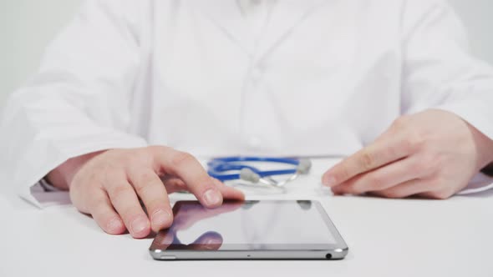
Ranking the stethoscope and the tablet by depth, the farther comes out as the stethoscope.
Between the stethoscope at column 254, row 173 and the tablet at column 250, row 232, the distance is 0.163 m.
